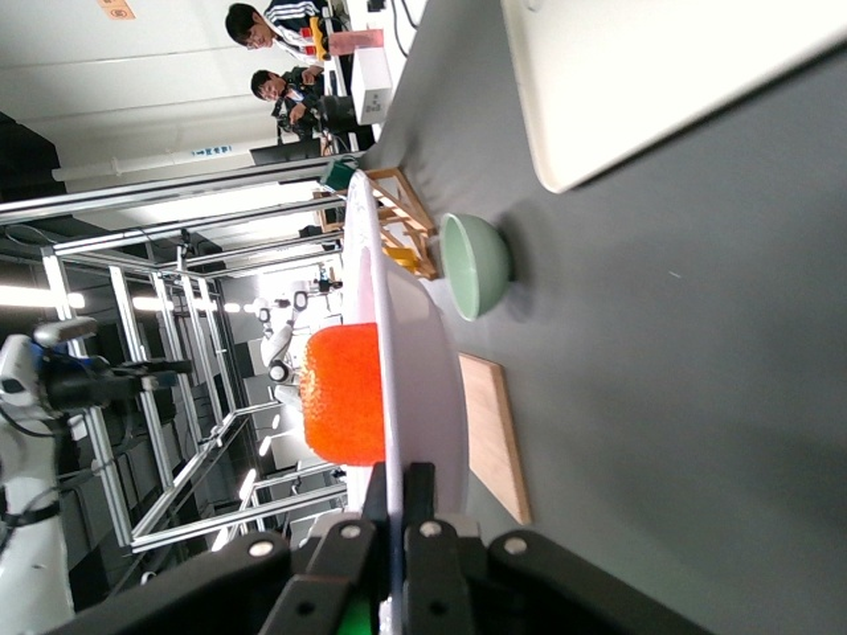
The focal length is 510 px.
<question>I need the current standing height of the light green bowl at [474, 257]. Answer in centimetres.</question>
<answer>around 5.7 cm</answer>
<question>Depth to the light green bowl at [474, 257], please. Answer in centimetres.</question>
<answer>around 57.5 cm</answer>
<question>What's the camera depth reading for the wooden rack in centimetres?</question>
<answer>around 106.7 cm</answer>
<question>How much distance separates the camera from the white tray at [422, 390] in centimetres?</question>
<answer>around 15.9 cm</answer>
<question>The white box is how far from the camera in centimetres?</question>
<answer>around 110.9 cm</answer>
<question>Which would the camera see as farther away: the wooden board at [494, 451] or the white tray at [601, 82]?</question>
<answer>the wooden board</answer>
